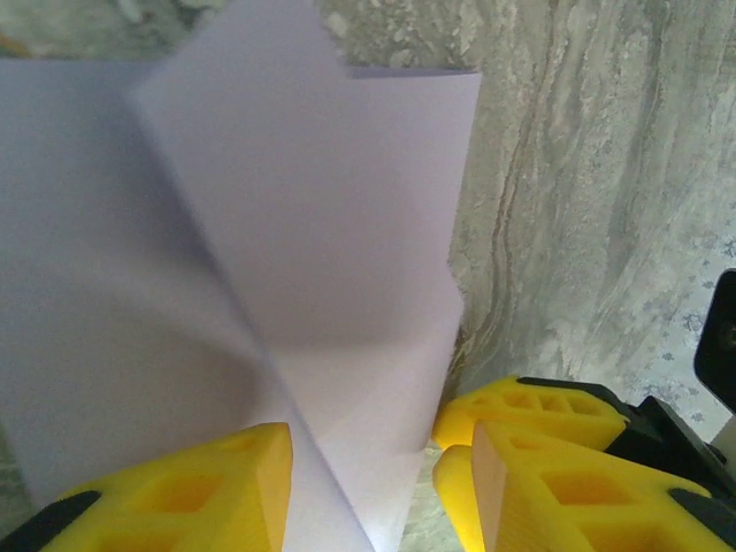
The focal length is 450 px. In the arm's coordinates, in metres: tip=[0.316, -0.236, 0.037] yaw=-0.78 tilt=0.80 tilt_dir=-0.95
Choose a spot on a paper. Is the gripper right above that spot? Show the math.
Paper: at (312, 289)
Spot straight below the gripper: (310, 388)
Offset right in the image ≈ 0.003 m
Offset up in the image ≈ 0.028 m
Image right, in the arm's axes = (cos(yaw), sin(yaw)) = (cos(-0.78), sin(-0.78)) = (0.711, -0.703)
Image up, in the arm's axes = (-sin(yaw), cos(yaw)) = (0.703, 0.711)
Move = offset right · image right + offset up · image up = 0.003 · (0.711, -0.703) + 0.028 · (0.703, 0.711) = (0.022, 0.018) m
Target = tip + move = (0.316, -0.236) + (0.022, 0.018) = (0.338, -0.218) m
Length of the move = √(0.022² + 0.018²) = 0.028 m
Lined up (within 0.02 m)? 0.028 ≥ 0.02, so no
